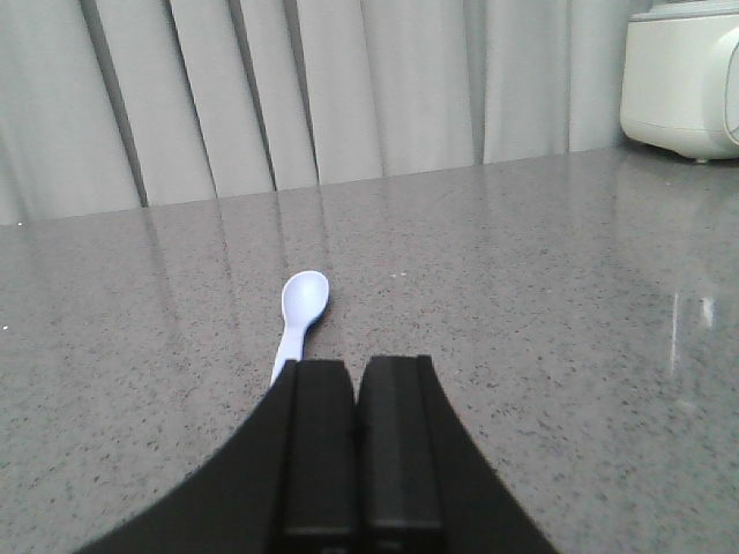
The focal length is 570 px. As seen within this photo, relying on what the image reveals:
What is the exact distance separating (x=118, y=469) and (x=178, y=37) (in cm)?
57.5

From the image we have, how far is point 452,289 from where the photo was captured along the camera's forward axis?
45.0cm

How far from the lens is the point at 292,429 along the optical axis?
0.087 meters

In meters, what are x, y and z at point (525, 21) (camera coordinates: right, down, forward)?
(0.223, -0.305, 0.755)

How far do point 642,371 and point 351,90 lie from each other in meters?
0.544

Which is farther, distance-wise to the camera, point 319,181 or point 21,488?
point 319,181

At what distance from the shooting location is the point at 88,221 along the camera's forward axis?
75.7 cm

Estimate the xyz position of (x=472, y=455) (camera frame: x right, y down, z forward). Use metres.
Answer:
(0.017, 0.029, 0.082)

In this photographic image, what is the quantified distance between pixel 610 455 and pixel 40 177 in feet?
2.512

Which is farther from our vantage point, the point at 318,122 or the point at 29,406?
the point at 318,122

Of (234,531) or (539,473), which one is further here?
(539,473)

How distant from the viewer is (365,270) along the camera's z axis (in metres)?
0.504

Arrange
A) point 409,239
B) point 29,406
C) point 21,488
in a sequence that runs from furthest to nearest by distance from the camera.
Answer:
1. point 409,239
2. point 29,406
3. point 21,488

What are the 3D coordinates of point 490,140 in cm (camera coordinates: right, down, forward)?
(18.8, -15.8, 80.1)

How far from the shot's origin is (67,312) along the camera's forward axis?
490 mm

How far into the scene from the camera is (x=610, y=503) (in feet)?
0.799

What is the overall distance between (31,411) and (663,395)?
1.202 ft

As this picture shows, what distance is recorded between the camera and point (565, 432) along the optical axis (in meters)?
0.286

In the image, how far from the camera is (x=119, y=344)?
0.424 meters

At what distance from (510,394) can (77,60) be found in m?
0.671

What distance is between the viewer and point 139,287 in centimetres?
52.5

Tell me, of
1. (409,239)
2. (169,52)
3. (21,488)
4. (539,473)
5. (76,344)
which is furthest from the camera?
(169,52)
